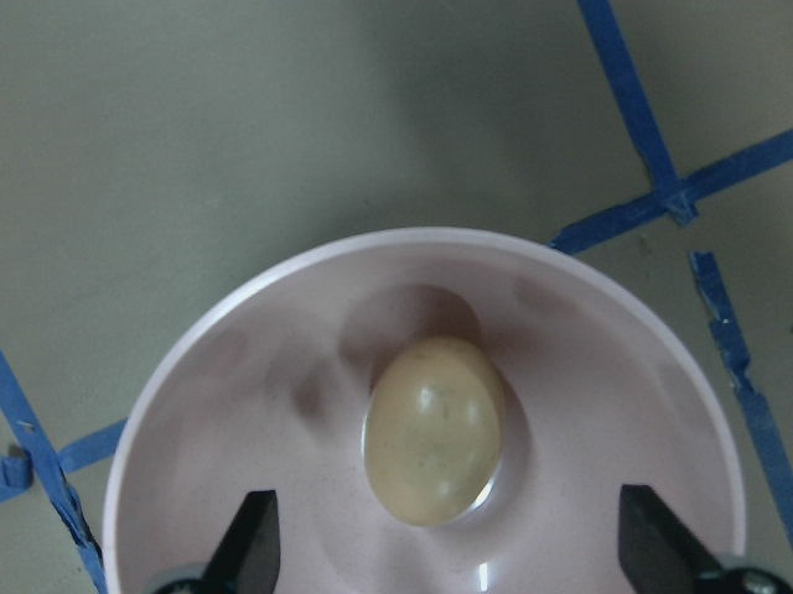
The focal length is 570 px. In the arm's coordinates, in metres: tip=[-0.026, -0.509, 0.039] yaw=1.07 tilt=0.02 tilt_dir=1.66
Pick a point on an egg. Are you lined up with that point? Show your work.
Egg: at (434, 427)
Going straight down, the gripper lands at: (442, 496)
Error right in the picture: about -0.002 m
Error up in the picture: about 0.021 m
Picture right, in the arm's axes = (cos(yaw), sin(yaw)) = (cos(1.07), sin(1.07)) = (0.480, 0.877)
Picture up, in the arm's axes = (-sin(yaw), cos(yaw)) = (-0.877, 0.480)
Move = error right * picture right + error up * picture up = -0.002 * (0.480, 0.877) + 0.021 * (-0.877, 0.480) = (-0.019, 0.008) m
Target = tip + move = (-0.026, -0.509) + (-0.019, 0.008) = (-0.045, -0.501) m
Distance to move = sqrt((-0.019)^2 + 0.008^2) = 0.021 m
Lined up (within 0.02 m)? 0.021 >= 0.02, so no
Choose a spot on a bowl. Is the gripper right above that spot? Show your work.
Bowl: at (254, 402)
Going straight down, the gripper lands at: (442, 496)
Error right in the picture: about -0.057 m
Error up in the picture: about 0.023 m
Picture right, in the arm's axes = (cos(yaw), sin(yaw)) = (cos(1.07), sin(1.07)) = (0.480, 0.877)
Picture up, in the arm's axes = (-sin(yaw), cos(yaw)) = (-0.877, 0.480)
Move = error right * picture right + error up * picture up = -0.057 * (0.480, 0.877) + 0.023 * (-0.877, 0.480) = (-0.048, -0.039) m
Target = tip + move = (-0.026, -0.509) + (-0.048, -0.039) = (-0.074, -0.548) m
Distance to move = sqrt((-0.048)^2 + (-0.039)^2) = 0.062 m
Lined up (within 0.02 m)? 0.062 >= 0.02, so no
